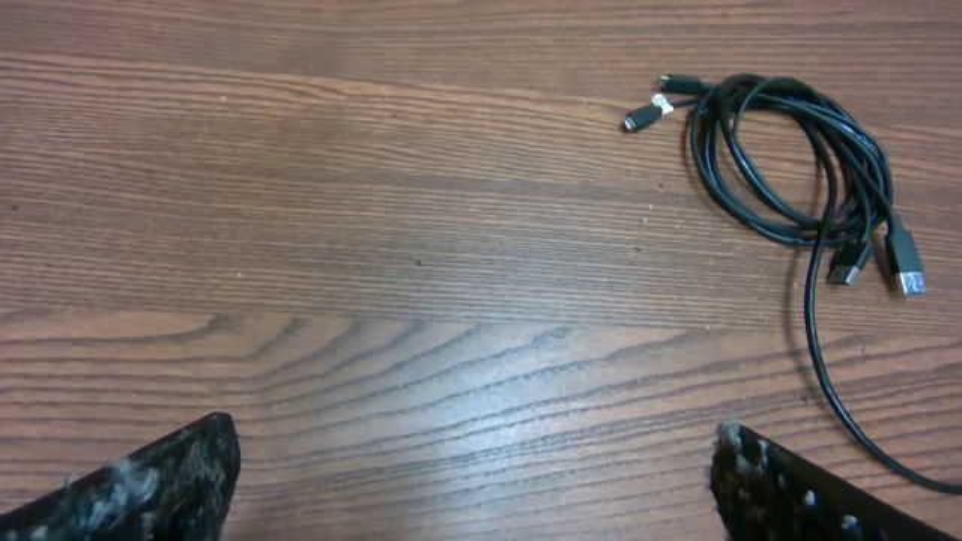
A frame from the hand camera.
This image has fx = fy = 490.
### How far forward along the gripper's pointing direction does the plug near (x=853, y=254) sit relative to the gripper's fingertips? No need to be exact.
Something like 20 centimetres.

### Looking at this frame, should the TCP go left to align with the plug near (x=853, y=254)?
No

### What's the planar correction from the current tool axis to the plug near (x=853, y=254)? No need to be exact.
The gripper should go 23 centimetres to the right and 5 centimetres down.

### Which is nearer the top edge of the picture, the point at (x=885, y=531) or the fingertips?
The fingertips are nearer the top of the picture than the point at (x=885, y=531).

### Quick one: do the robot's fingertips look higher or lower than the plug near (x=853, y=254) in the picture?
The robot's fingertips are lower in the picture.

